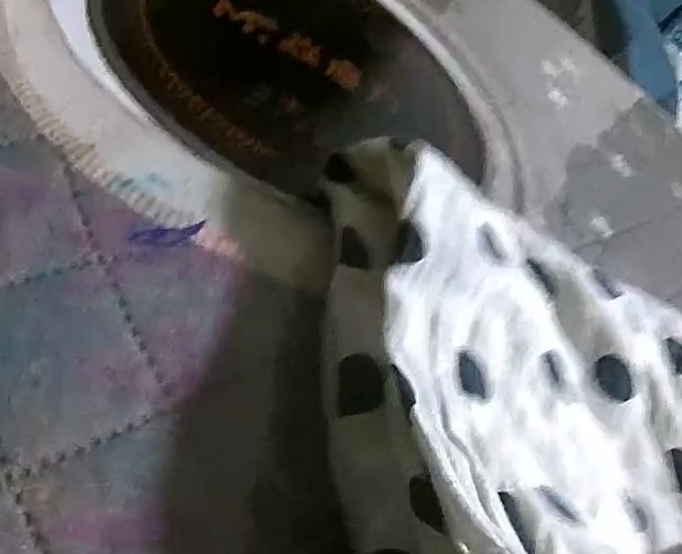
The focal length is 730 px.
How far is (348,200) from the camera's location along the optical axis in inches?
10.91

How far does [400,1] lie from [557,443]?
355 mm

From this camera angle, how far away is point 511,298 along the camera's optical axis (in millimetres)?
251

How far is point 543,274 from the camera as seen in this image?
0.931 feet

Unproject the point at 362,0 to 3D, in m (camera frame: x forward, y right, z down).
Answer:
(0.444, 0.007, -0.179)

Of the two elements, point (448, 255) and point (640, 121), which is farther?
point (640, 121)

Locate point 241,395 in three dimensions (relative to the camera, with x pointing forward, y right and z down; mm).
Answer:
(218, -31, 35)

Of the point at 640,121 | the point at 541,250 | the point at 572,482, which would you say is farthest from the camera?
the point at 640,121

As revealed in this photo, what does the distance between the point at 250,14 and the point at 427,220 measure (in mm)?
188

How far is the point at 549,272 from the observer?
286mm

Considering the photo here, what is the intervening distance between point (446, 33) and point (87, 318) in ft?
1.191

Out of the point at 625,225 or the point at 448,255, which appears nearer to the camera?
the point at 448,255

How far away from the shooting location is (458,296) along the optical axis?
0.235 meters

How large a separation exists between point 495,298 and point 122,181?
13.6 centimetres

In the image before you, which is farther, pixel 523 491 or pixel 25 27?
pixel 25 27

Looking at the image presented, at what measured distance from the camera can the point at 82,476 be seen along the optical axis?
175mm

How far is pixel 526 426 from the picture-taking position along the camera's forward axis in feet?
0.709

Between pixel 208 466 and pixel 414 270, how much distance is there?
0.285 feet

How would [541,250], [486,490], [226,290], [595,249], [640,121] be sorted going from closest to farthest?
[486,490], [226,290], [541,250], [595,249], [640,121]

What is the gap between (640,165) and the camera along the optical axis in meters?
0.565

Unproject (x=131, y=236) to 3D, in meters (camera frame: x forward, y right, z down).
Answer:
(0.231, -0.069, -0.015)

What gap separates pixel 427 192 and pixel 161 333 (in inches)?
3.89

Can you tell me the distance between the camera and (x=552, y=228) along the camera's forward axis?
0.401m
